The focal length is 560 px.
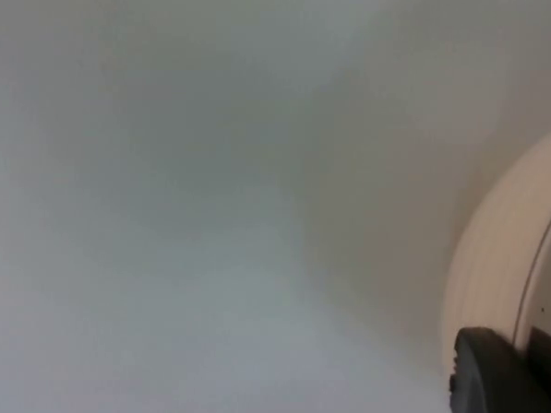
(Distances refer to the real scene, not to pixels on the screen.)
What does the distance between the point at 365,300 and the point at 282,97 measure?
0.241 ft

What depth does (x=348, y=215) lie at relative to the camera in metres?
0.185

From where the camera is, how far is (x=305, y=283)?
0.187m

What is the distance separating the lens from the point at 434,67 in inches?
7.09

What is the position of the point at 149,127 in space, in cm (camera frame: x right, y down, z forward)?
(-3.7, -2.3, 16.6)

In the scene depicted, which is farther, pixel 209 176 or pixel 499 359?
pixel 209 176

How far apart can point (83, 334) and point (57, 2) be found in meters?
0.097

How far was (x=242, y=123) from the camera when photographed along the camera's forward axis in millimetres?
171

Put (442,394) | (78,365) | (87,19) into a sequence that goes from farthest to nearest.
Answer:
(442,394) → (78,365) → (87,19)

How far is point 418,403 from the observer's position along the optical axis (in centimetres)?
20.0

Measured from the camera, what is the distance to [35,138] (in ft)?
0.526

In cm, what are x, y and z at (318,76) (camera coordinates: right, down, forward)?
(1.3, -4.0, 17.3)

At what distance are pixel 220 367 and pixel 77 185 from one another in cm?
7.4

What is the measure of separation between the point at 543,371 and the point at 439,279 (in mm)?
97

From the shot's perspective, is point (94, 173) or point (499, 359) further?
point (94, 173)

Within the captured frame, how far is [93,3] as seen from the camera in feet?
0.509

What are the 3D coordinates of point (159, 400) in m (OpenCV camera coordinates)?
(-0.038, 0.063, 0.185)

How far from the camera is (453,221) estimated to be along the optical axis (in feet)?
0.623

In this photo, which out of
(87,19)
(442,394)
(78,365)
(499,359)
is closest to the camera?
(499,359)

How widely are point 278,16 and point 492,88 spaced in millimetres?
74

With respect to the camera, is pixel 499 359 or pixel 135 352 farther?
pixel 135 352

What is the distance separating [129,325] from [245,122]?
7.3cm

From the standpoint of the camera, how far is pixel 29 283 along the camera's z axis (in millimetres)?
169
